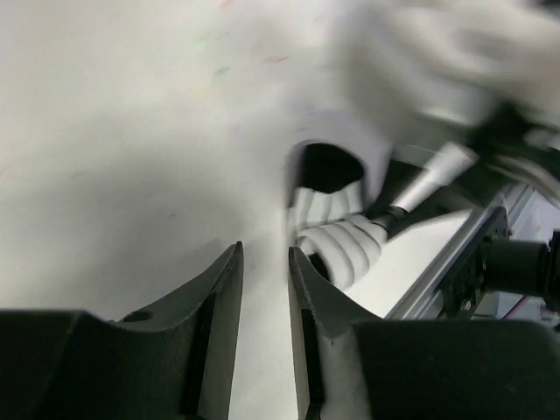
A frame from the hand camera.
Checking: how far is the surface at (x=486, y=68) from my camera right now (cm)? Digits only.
7.6

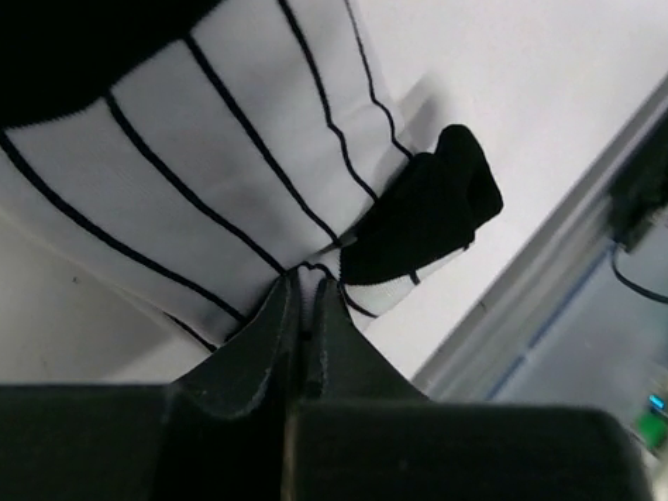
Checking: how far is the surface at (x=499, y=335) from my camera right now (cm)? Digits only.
28.3

